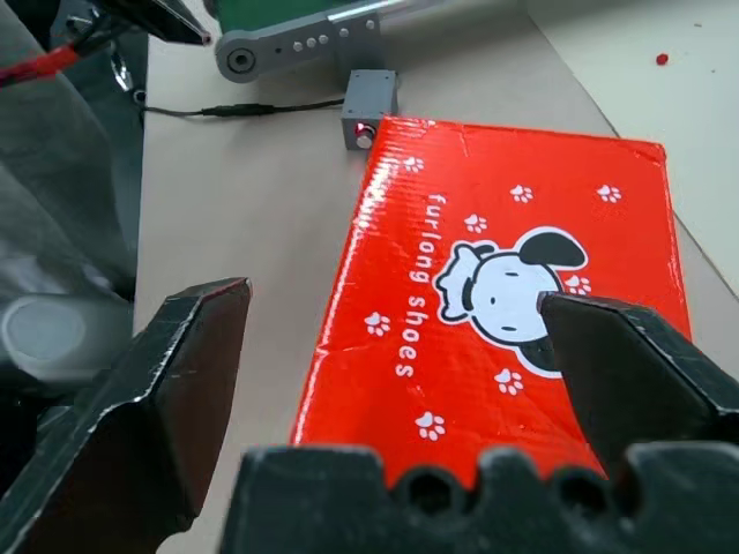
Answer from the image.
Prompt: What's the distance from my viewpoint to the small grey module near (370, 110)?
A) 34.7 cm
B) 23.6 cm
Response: A)

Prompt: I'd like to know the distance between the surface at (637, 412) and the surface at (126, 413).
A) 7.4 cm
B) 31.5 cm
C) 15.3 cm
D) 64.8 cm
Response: A)

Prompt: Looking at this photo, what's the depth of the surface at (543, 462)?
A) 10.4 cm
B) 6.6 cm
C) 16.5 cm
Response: C)

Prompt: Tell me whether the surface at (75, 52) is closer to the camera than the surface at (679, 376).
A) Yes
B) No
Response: B)

